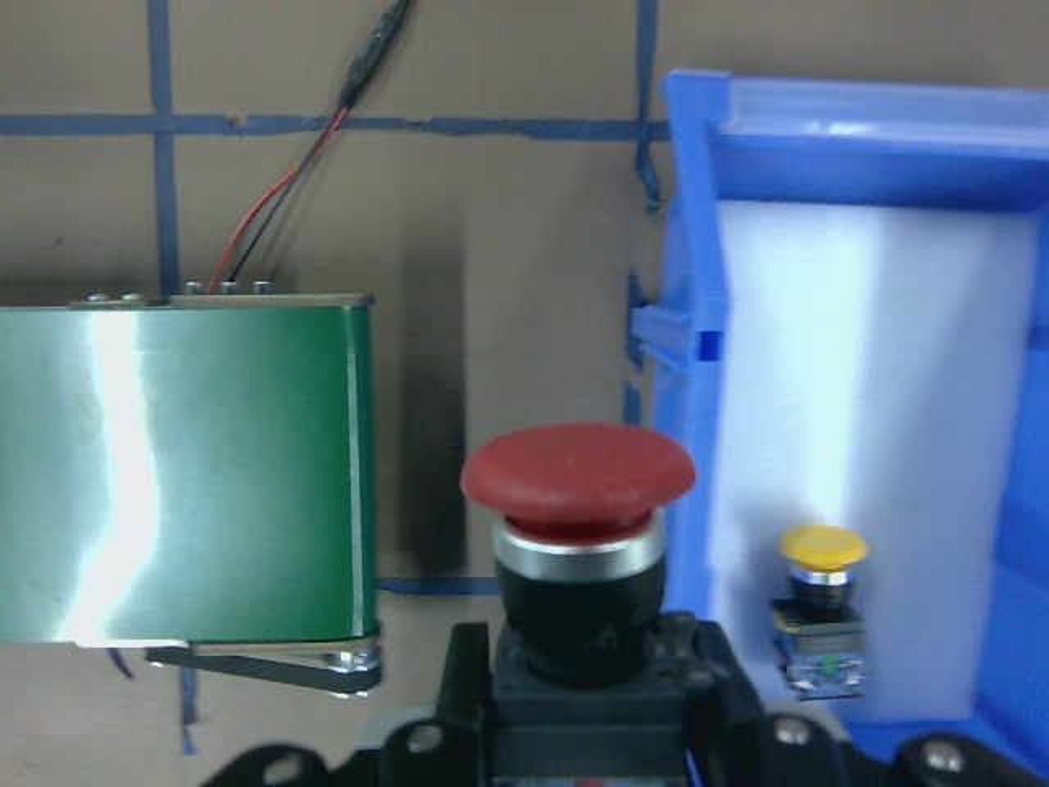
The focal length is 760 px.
<question>Give an estimate of the overall length of the yellow cap at [821, 548]. (Unit: centimeters)</question>
<answer>3.8 cm</answer>
<question>Tell me how far into the scene the yellow cap at [821, 548] sits, measured from the camera. (Unit: centimeters)</question>
<answer>35.5 cm</answer>
